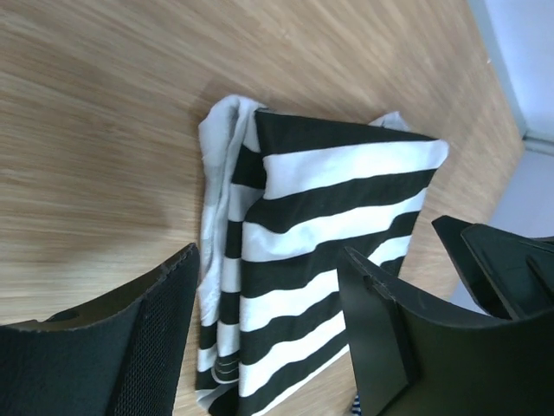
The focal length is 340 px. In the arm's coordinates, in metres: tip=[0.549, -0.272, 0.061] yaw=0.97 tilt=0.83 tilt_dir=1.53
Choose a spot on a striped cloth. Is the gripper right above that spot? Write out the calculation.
Striped cloth: at (300, 188)
Where the gripper would land: (247, 237)
Offset right in the picture ≈ 0.026 m
Offset up in the picture ≈ 0.020 m
Picture right, in the arm's axes = (cos(yaw), sin(yaw)) = (cos(0.97), sin(0.97)) = (0.565, 0.825)
Picture up, in the arm's axes = (-sin(yaw), cos(yaw)) = (-0.825, 0.565)
Move = offset right * picture right + offset up * picture up = 0.026 * (0.565, 0.825) + 0.020 * (-0.825, 0.565) = (-0.002, 0.033) m
New position = tip + move = (0.549, -0.272) + (-0.002, 0.033) = (0.547, -0.239) m
Length of the move = sqrt((-0.002)^2 + 0.033^2) = 0.033 m
Lined up (within 0.02 m)? 0.033 >= 0.02, so no
